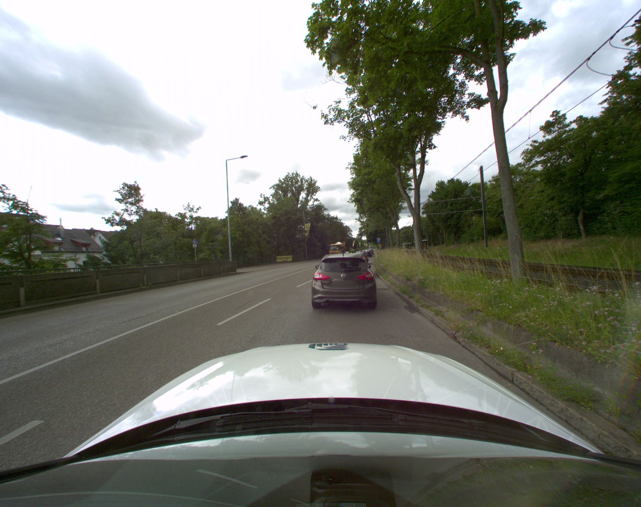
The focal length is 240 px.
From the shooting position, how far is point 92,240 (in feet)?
165

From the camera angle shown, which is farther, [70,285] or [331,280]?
[70,285]

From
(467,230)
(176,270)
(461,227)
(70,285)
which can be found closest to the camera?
(70,285)

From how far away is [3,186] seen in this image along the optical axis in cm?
1249

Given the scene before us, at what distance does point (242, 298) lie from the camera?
27.1ft

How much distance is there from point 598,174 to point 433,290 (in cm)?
1963

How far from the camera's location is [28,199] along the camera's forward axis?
13.5m

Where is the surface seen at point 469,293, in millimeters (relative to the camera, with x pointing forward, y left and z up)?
(4667, -2813, -790)

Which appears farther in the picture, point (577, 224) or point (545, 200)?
point (545, 200)

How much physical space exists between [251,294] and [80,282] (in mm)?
6019

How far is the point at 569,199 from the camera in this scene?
1739 cm

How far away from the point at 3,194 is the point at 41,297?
10394 millimetres

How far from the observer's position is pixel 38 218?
543 inches

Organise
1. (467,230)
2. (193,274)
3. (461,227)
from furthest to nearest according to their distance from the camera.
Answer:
(461,227), (467,230), (193,274)

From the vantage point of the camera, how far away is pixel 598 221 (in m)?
17.5

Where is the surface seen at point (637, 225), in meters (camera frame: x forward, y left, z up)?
(14.67, -19.10, 1.61)

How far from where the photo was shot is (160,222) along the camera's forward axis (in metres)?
30.8

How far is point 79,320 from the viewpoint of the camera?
230 inches

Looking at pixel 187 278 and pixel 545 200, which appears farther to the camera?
pixel 545 200

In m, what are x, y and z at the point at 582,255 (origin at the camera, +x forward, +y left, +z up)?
(15.33, -16.45, -0.19)

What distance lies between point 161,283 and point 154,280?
0.49m

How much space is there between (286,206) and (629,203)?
46.9 meters

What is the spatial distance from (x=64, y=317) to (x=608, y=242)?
85.5ft
